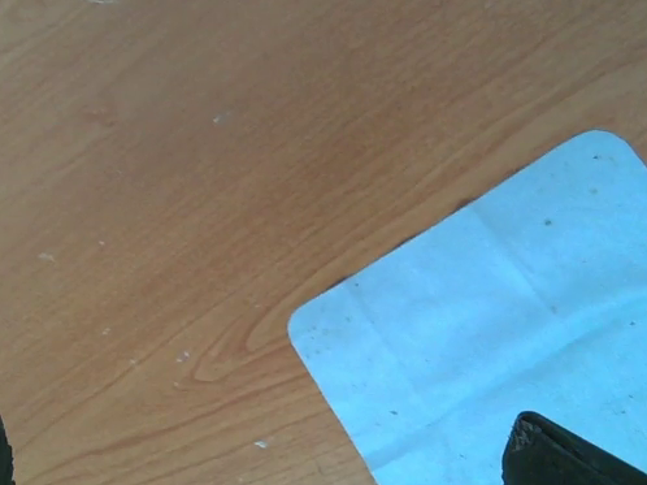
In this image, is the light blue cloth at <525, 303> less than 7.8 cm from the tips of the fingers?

No

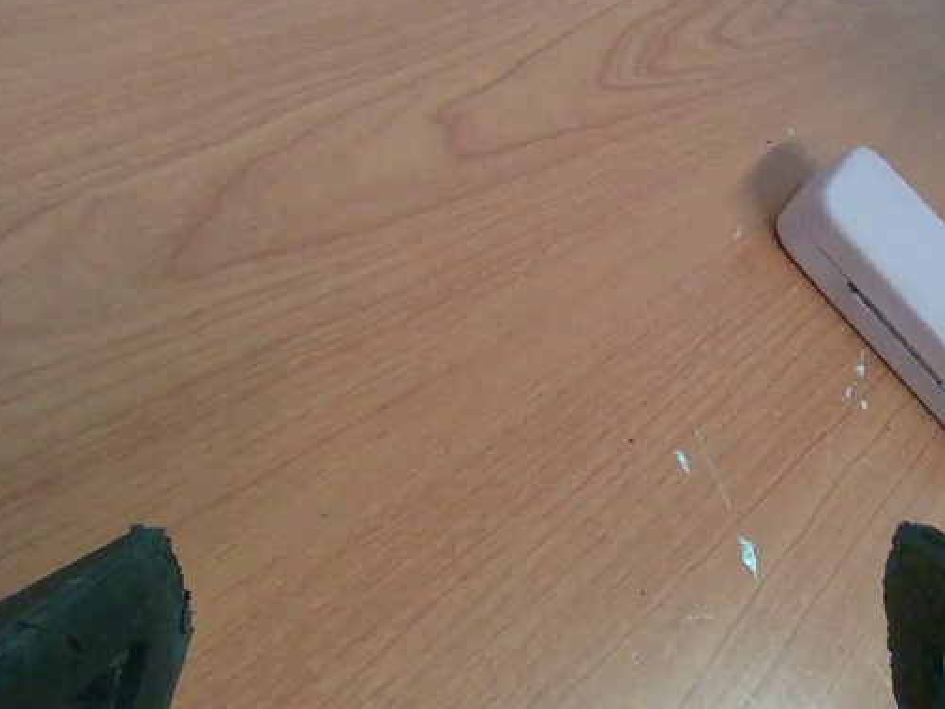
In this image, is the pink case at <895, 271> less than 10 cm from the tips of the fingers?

No

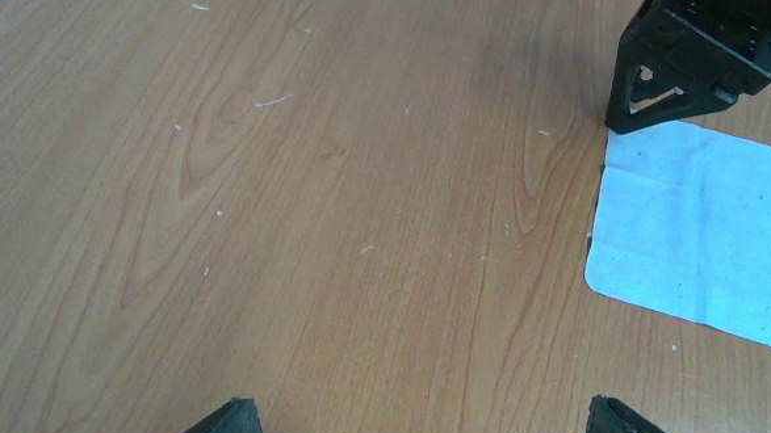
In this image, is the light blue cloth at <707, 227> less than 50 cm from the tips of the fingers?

Yes

